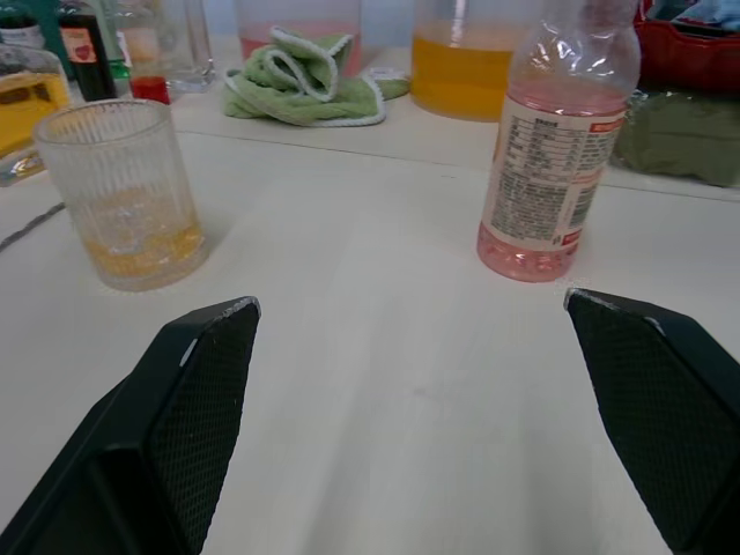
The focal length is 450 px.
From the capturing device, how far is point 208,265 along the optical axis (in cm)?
29.7

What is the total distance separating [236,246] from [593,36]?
0.239 m

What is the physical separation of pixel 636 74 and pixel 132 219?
0.271 meters

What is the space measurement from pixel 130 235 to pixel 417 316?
0.169m

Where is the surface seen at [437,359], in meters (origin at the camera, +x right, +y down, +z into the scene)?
(0.034, 0.044, 0.234)

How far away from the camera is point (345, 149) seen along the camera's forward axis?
1.419 ft

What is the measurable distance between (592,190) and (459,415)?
0.475 feet

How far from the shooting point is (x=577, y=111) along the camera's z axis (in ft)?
0.719

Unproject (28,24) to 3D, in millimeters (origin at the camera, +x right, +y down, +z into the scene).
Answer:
(-375, -272, 493)

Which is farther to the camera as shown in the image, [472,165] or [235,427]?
[472,165]

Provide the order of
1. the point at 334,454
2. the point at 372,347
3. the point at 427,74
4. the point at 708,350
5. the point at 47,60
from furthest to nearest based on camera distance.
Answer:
the point at 427,74
the point at 47,60
the point at 372,347
the point at 334,454
the point at 708,350

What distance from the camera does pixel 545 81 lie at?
22.2 cm

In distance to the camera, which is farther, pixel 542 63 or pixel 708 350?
pixel 542 63

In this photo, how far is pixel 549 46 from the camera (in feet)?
0.716

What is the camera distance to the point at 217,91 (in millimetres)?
568

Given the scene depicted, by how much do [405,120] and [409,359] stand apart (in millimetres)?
330

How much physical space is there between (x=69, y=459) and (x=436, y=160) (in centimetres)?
39.4

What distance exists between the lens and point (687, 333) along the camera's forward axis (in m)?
0.071

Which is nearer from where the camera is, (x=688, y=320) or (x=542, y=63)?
(x=688, y=320)

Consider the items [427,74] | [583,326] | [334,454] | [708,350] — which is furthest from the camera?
[427,74]

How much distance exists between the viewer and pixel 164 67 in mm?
519

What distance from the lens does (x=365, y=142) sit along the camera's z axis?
1.458 feet

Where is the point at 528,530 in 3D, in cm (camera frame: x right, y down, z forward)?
(5.9, 9.6, 16.9)
